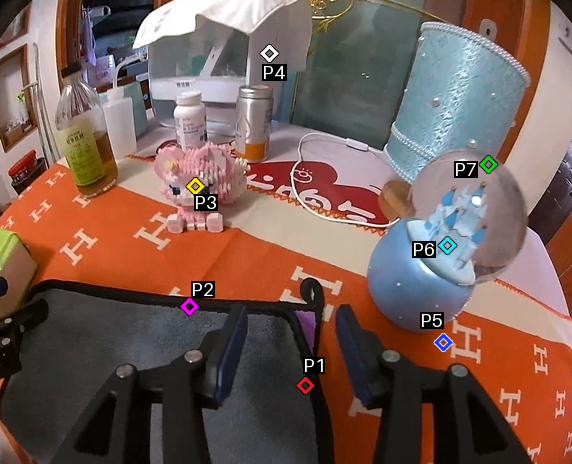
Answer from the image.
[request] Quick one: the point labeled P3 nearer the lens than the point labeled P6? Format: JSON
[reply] {"answer": false}
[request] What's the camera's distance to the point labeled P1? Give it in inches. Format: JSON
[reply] {"answer_in": 5.3}
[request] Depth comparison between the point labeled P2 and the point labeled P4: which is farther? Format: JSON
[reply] {"answer": "point labeled P4"}
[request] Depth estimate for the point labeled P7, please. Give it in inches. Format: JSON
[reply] {"answer_in": 4.2}
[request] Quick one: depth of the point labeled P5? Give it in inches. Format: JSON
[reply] {"answer_in": 6.9}
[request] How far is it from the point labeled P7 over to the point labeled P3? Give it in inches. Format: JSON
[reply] {"answer_in": 9.2}
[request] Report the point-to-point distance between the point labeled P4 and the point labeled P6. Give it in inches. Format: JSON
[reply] {"answer_in": 15.0}
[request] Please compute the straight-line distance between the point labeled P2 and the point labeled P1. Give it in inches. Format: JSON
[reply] {"answer_in": 4.2}
